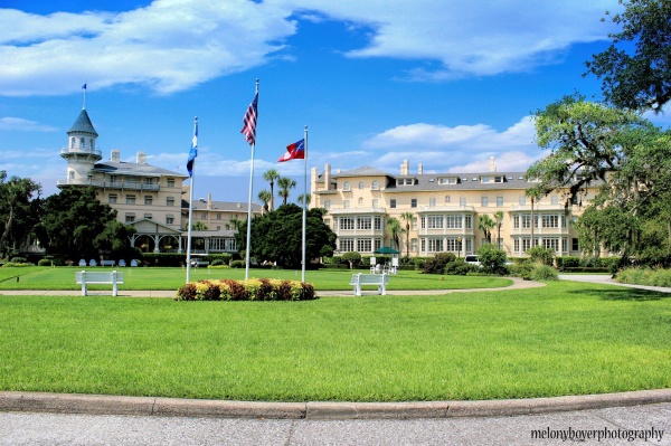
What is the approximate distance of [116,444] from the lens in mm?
5543

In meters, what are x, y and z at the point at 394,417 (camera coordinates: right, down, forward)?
(0.62, 2.06, 6.31)

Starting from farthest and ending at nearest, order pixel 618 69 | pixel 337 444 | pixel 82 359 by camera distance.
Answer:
1. pixel 618 69
2. pixel 82 359
3. pixel 337 444

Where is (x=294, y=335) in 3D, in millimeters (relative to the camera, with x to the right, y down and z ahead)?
(-743, 2055, 10859)

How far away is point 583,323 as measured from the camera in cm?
1313

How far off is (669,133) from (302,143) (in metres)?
12.3

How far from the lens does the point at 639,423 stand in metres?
6.25

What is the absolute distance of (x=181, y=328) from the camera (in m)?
11.8

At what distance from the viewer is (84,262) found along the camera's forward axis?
6319 cm

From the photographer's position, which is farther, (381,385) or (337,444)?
(381,385)

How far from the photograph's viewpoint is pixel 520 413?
6.52 m

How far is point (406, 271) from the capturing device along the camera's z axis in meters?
60.9

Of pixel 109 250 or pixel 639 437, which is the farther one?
pixel 109 250

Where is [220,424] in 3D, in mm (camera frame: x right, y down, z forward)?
(-1174, 2062, 6113)

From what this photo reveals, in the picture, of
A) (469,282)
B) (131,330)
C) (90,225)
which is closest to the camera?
(131,330)

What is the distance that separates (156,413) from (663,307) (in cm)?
1515

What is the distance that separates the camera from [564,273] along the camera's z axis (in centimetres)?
5788

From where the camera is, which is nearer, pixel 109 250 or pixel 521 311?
pixel 521 311

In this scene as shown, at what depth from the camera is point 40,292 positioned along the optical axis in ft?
69.0

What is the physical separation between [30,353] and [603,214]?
1810cm

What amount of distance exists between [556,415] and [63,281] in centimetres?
2760

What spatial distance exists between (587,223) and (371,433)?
19.3m

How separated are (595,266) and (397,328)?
202 ft
